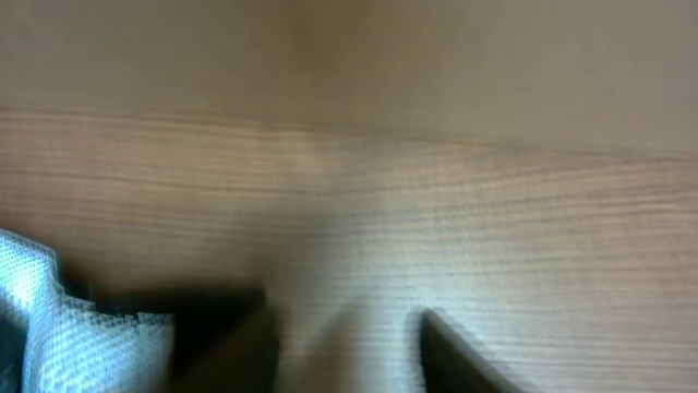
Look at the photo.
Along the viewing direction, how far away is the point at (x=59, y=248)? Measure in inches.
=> 6.5 in
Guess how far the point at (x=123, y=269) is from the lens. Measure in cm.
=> 16.2 cm
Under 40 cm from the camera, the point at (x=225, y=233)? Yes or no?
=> yes
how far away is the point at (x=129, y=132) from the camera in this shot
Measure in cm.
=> 18.6 cm
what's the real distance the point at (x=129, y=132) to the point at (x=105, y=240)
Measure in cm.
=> 5.8 cm
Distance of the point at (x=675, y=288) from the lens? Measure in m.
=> 0.169 m
